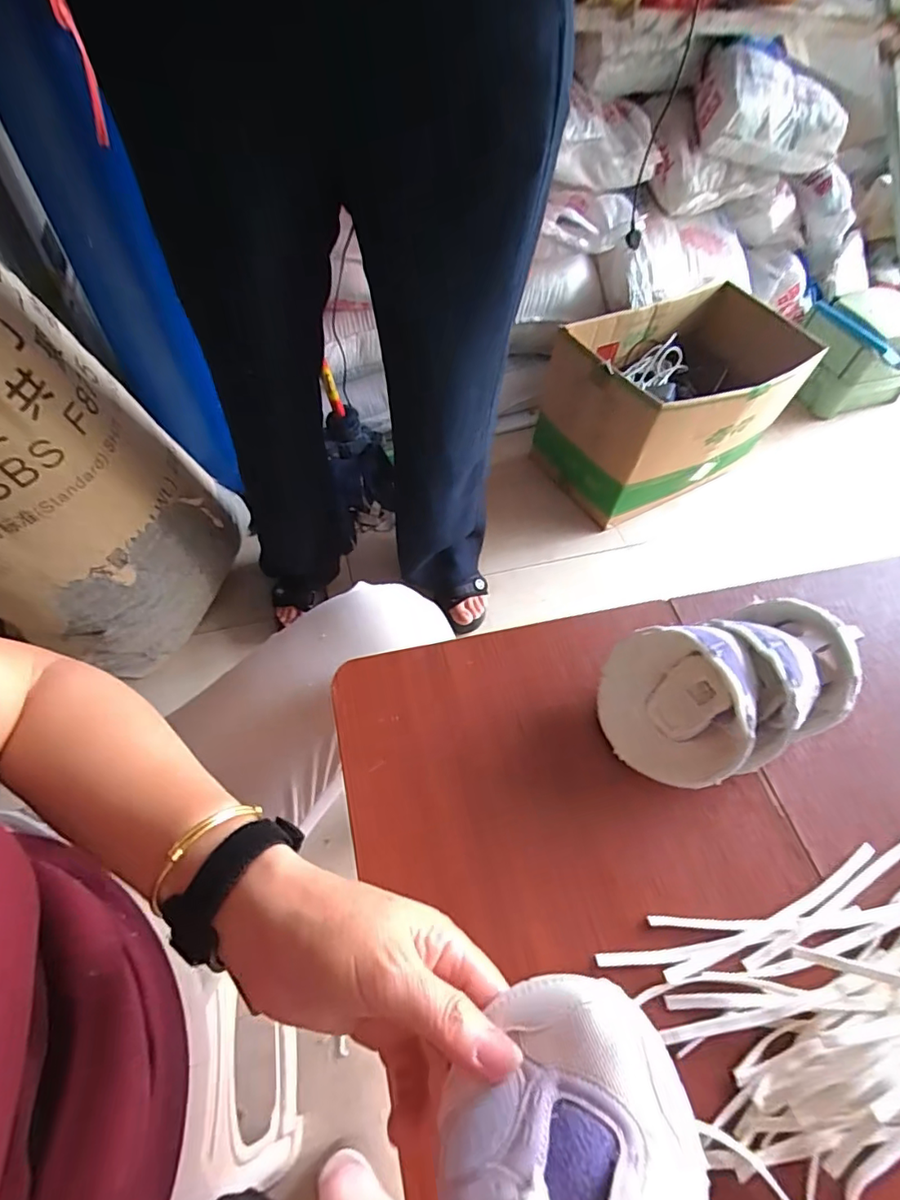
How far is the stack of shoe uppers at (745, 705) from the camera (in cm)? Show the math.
Opposite edges: (599, 725), (860, 664)
Actual span: about 18.9 cm
Span in pixels = sqrt((860 - 599)^2 + (725 - 664)^2) = 268 px
Focal length: about 550 px
Depth = focal length * actual span / span in pixels = 550 * 18.9 / 268 = 38.8 cm
